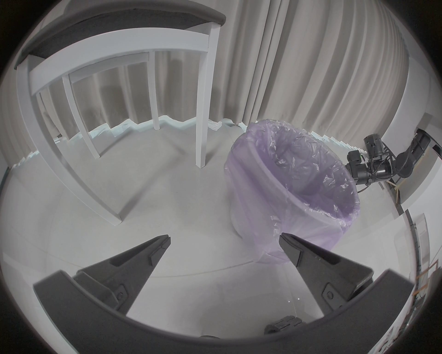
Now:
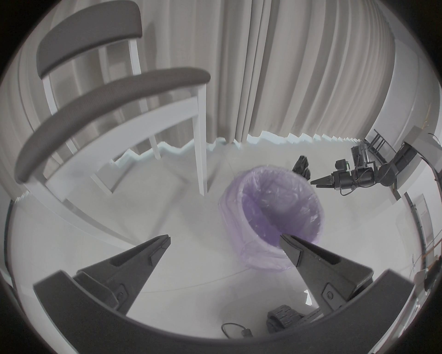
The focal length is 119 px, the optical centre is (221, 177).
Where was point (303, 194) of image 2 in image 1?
[326, 163]
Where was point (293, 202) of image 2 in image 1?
[312, 176]
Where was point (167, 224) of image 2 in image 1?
[152, 193]
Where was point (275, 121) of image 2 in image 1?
[287, 112]
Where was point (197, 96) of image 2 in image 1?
[209, 35]
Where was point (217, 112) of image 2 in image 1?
[227, 90]
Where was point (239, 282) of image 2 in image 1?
[232, 280]
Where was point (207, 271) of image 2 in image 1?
[189, 259]
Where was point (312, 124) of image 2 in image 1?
[323, 123]
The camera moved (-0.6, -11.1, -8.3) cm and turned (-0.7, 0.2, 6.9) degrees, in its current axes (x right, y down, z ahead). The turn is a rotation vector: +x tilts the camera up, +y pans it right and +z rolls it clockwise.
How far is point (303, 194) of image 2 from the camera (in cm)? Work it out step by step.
In image 1: (326, 163)
Lens distortion: too large to triangulate
Depth by eye ≈ 30.0 cm
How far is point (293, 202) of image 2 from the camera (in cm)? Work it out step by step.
In image 1: (312, 176)
Lens distortion: too large to triangulate
Depth by eye ≈ 33.6 cm
